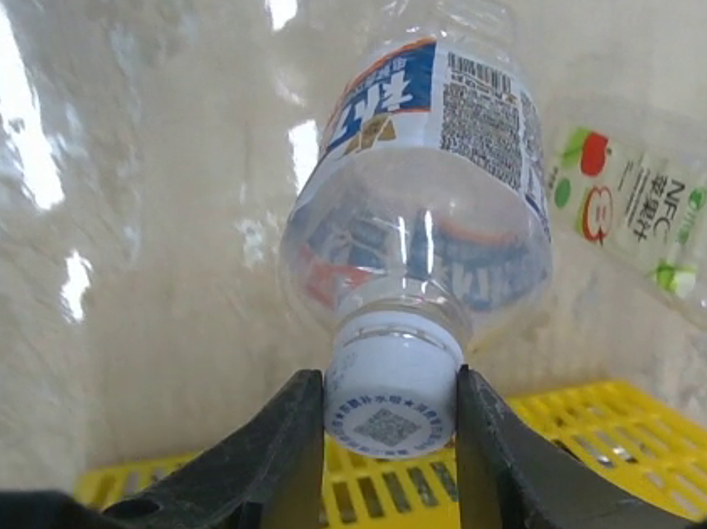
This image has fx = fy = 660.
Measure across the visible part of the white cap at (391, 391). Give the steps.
Physical size ≈ 3.4 cm
Edge pixels: (383, 456), (401, 311)
Size in pixels = √((401 − 383)² + (456 − 311)²) = 146 px
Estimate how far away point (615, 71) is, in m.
0.40
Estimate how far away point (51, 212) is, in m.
0.35
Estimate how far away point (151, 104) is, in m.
0.34
